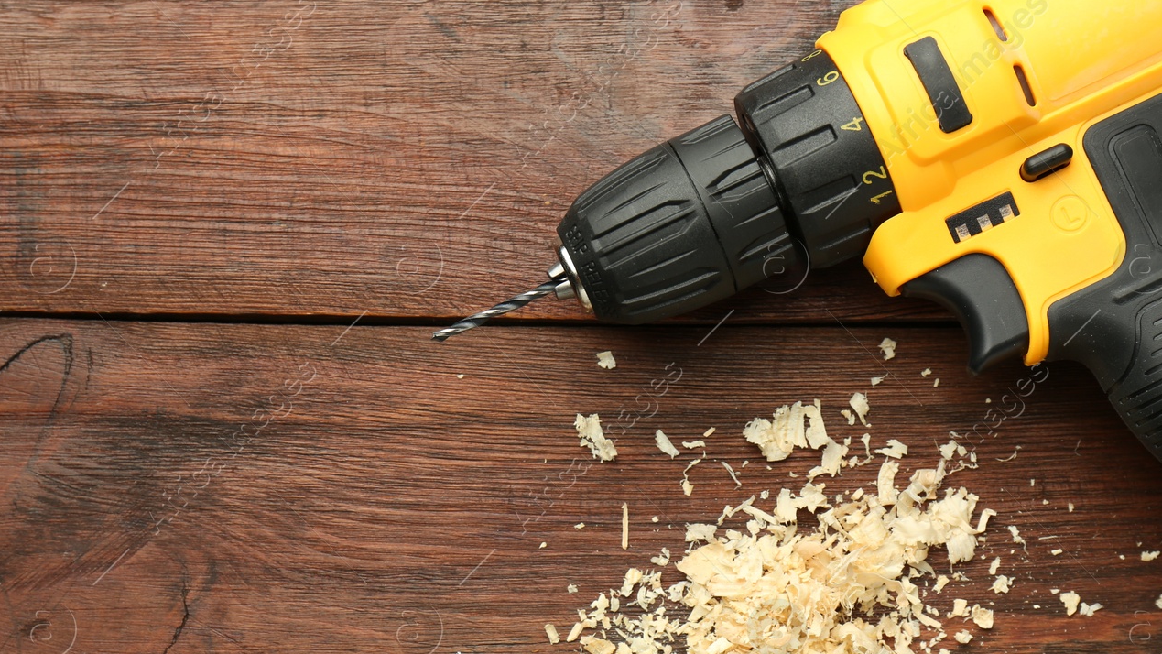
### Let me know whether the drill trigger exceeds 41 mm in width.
No.

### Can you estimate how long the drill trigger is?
Estimated 30 mm.

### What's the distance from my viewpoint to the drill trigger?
Approximately 290 mm.

